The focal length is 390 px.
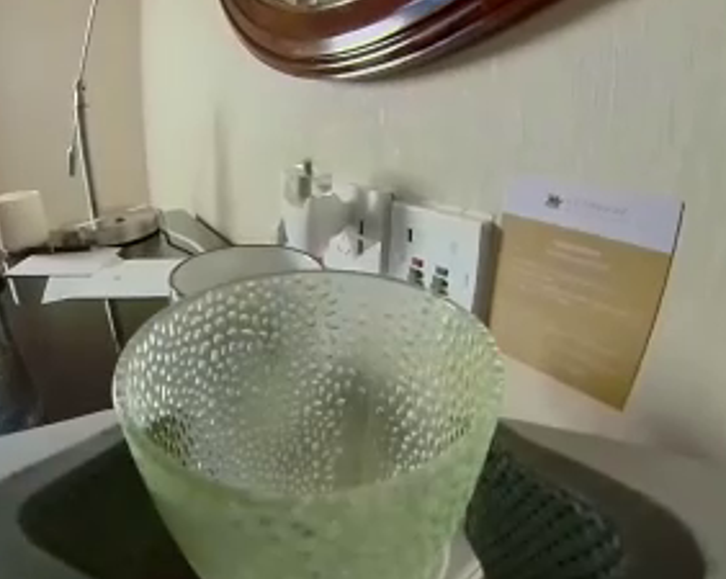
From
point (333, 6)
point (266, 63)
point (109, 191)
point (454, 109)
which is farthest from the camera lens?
point (109, 191)

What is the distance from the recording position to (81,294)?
0.406m

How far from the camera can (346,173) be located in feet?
1.142

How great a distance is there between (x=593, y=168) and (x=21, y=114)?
1433 mm

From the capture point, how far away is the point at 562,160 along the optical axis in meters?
0.199

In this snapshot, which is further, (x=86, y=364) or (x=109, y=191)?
(x=109, y=191)

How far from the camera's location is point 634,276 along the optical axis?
0.186 metres

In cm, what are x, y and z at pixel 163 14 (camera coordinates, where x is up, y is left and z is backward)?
(69.3, 50.5, -75.0)

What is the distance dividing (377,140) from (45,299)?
0.431m

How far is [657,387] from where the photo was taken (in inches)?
7.43

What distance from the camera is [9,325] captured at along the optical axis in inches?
12.89

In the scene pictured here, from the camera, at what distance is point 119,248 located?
549 mm

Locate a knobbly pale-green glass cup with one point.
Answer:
(305, 431)

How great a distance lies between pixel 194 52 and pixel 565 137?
0.718 metres

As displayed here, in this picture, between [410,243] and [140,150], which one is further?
[140,150]

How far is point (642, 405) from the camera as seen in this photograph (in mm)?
198

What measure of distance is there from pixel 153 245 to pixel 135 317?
0.785 ft

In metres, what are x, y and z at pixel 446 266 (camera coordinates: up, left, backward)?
(0.016, -0.060, -0.279)
